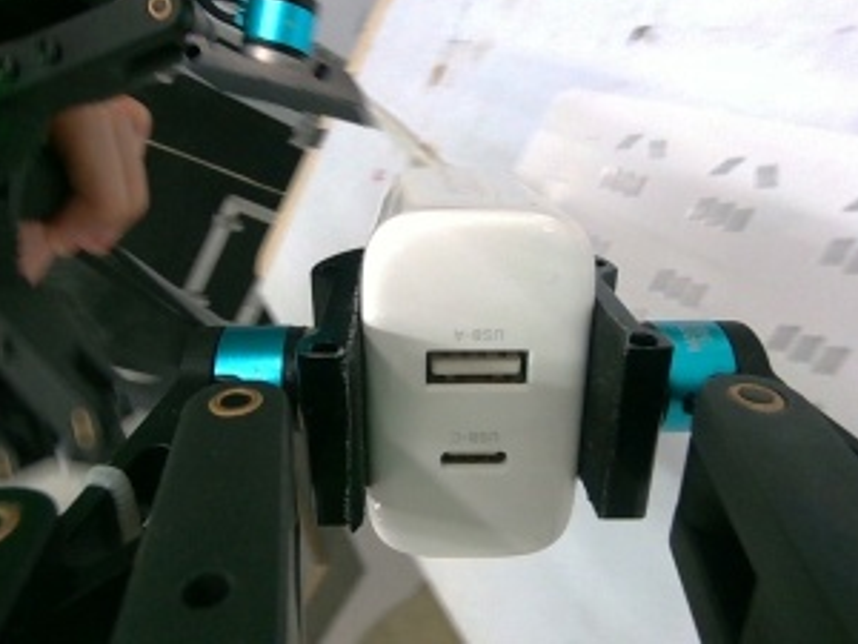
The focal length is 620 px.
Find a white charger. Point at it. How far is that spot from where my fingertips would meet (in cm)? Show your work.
Where the fingertips would meet: pixel (445, 336), depth ≈ 11.2 cm
White charger: pixel (479, 264), depth ≈ 8.5 cm
Ahead = object depth - fingertip depth = 8.5 - 11.2 = -2.7 cm
Right of the fingertips ≈ 0.2 cm
Down from the fingertips ≈ -1.1 cm
Distance = √(ahead² + right² + down²) = √((-2.7)² + 0.2² + (-1.1)²) = 2.9 cm
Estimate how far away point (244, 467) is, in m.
0.062
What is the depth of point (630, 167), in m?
0.219
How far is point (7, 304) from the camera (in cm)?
13.7
